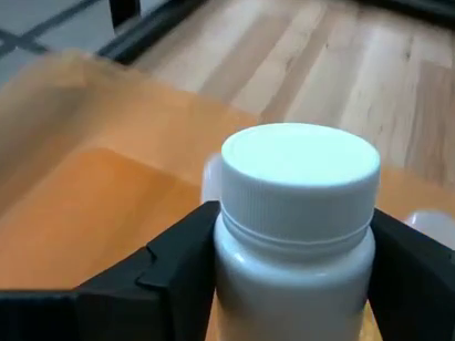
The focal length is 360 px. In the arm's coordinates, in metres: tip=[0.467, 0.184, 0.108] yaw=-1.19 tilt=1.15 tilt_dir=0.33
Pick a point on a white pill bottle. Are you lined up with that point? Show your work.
White pill bottle: at (297, 213)
Going straight down, the gripper lands at: (292, 222)
Offset right in the picture ≈ -0.006 m
Offset up in the picture ≈ -0.019 m, ignoring height (the point only appears above the landing spot because of the viewpoint)
Picture right, in the arm's axes = (cos(yaw), sin(yaw)) = (cos(-1.19), sin(-1.19)) = (0.372, -0.928)
Picture up, in the arm's axes = (-sin(yaw), cos(yaw)) = (0.928, 0.372)
Move = offset right * picture right + offset up * picture up = -0.006 * (0.372, -0.928) + (-0.019) * (0.928, 0.372) = (-0.020, -0.001) m
Goal = tip + move = (0.467, 0.184) + (-0.020, -0.001) = (0.447, 0.183) m
Length of the move = sqrt((-0.020)^2 + (-0.001)^2) = 0.02002 m
Lined up (within 0.02 m)? 0.02002 >= 0.02, so no
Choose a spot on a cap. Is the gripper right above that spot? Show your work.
Cap: at (290, 190)
Going straight down, the gripper lands at: (292, 222)
Offset right in the picture ≈ -0.008 m
Offset up in the picture ≈ -0.016 m, ignoring height (the point only appears above the landing spot because of the viewpoint)
Picture right, in the arm's axes = (cos(yaw), sin(yaw)) = (cos(-1.19), sin(-1.19)) = (0.372, -0.928)
Picture up, in the arm's axes = (-sin(yaw), cos(yaw)) = (0.928, 0.372)
Move = offset right * picture right + offset up * picture up = -0.008 * (0.372, -0.928) + (-0.016) * (0.928, 0.372) = (-0.018, 0.001) m
Goal = tip + move = (0.467, 0.184) + (-0.018, 0.001) = (0.449, 0.185) m
Length of the move = sqrt((-0.018)^2 + 0.001^2) = 0.018 m
Lined up (within 0.02 m)? 0.018 < 0.02, so yes
